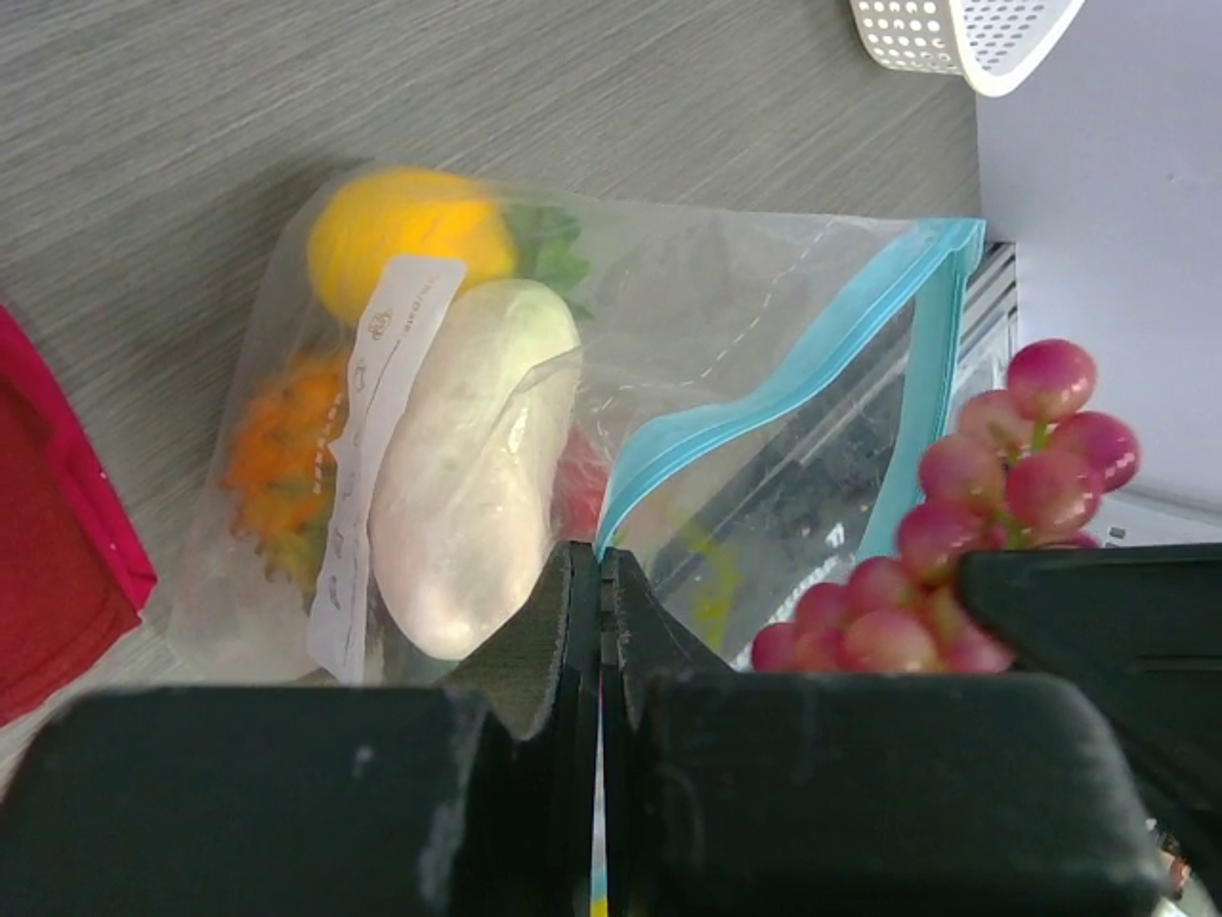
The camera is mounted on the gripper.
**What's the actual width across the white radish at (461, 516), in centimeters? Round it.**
5 centimeters

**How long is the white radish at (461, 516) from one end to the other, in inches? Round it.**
5 inches

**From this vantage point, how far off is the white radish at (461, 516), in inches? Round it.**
8 inches

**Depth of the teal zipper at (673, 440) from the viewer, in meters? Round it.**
0.15 meters

